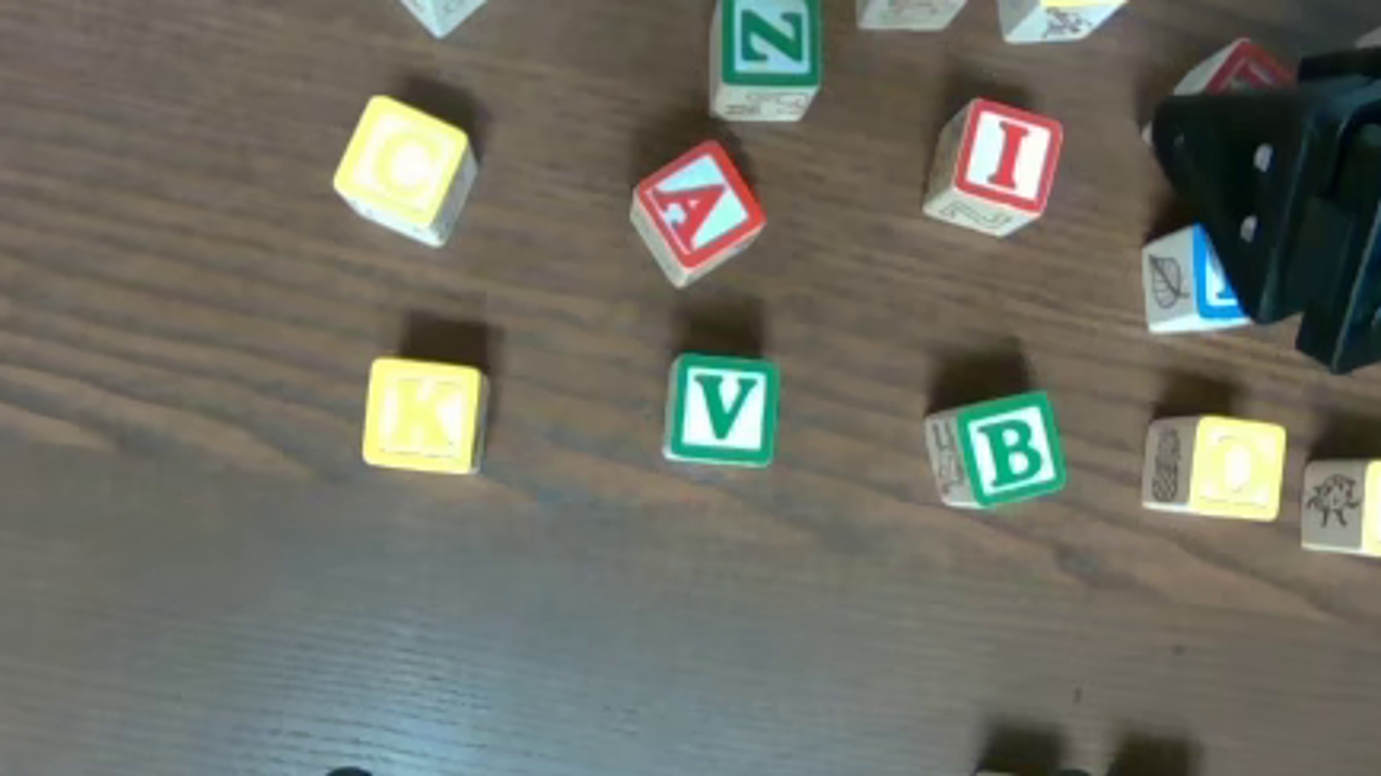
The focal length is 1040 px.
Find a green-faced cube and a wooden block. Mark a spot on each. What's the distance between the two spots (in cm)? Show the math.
Green-faced cube: pixel (771, 17), depth ≈ 30.4 cm
Wooden block: pixel (701, 221), depth ≈ 30.2 cm
Difference in the image plane ≈ 6.4 cm
Depth difference = 30.4 - 30.2 = 0.2 cm
Distance = √(difference in the image plane² + depth difference²) = √(6.4² + 0.2²) = 6.4 cm
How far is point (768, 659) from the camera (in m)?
0.333
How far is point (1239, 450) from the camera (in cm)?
31.9
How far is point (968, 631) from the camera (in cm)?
34.0
